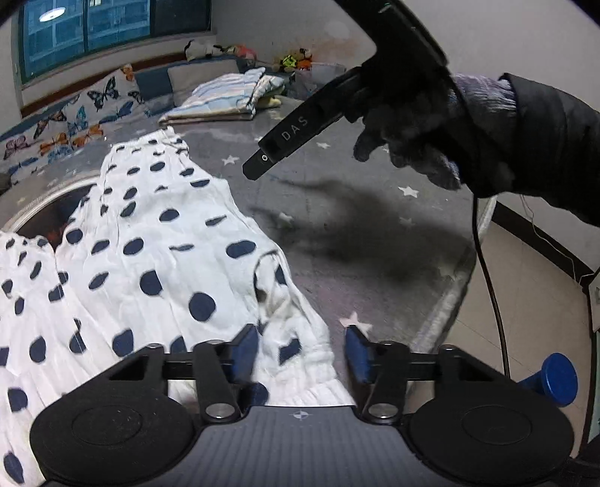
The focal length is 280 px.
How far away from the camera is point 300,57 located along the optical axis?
5.736ft

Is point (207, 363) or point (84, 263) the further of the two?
point (84, 263)

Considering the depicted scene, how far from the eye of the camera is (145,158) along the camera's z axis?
0.339 meters

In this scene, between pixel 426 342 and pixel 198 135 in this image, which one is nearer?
pixel 426 342

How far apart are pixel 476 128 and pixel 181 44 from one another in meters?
2.989

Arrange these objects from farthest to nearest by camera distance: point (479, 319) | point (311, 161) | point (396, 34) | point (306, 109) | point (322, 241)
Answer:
point (479, 319)
point (311, 161)
point (322, 241)
point (306, 109)
point (396, 34)

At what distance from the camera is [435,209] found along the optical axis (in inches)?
11.45

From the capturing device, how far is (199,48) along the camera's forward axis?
1.679m

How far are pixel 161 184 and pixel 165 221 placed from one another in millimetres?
82

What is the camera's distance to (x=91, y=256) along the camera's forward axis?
0.643ft

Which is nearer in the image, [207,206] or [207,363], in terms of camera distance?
[207,363]

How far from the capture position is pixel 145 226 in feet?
0.746

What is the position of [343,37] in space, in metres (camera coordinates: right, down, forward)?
(0.293, -1.636, 1.516)

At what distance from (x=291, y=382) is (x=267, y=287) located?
0.064 metres

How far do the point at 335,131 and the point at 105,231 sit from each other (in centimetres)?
38.3

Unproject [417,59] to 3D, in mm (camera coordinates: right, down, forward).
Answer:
(65, -115, 116)

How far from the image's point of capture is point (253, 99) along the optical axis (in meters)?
0.465

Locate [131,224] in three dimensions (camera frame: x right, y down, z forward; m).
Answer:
(-0.163, -0.038, 0.230)

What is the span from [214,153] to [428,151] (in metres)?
0.289

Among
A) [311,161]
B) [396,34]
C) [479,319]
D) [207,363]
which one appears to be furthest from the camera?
[479,319]

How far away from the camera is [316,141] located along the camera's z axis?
0.399m

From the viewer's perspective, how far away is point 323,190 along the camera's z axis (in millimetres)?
295

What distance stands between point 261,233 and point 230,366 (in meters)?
0.151
